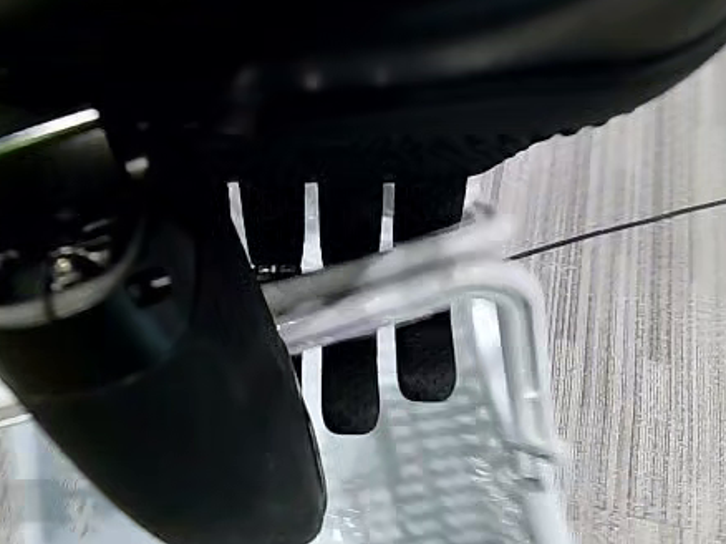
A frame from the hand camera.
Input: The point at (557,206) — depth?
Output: 830 mm
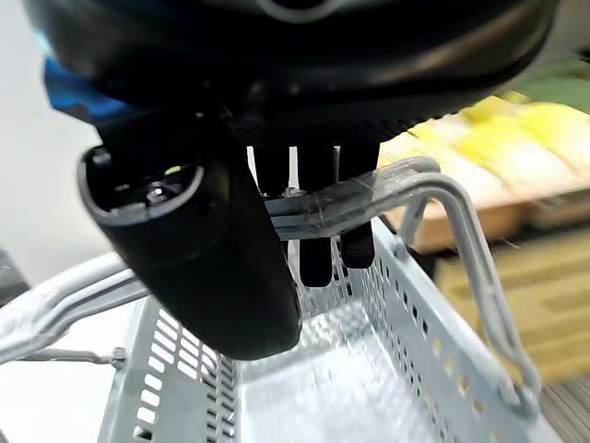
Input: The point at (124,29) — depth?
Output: 43 mm
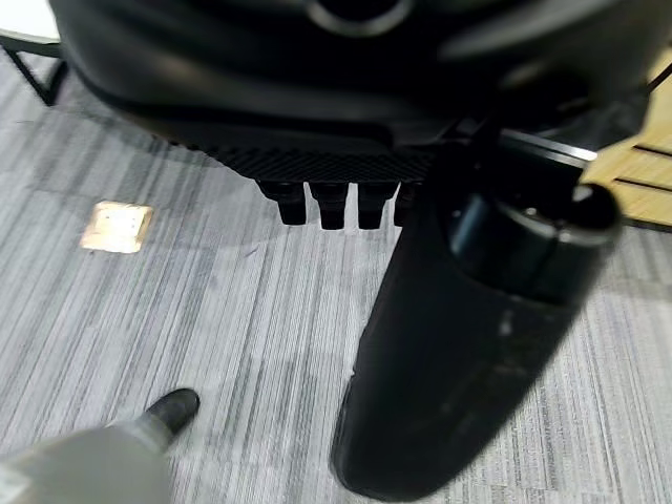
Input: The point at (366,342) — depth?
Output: 67 mm
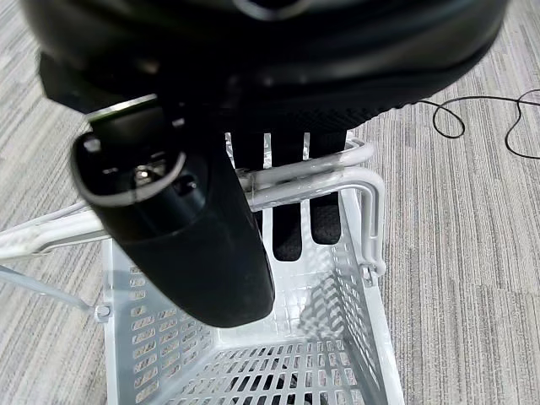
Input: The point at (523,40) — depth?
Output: 1016 mm
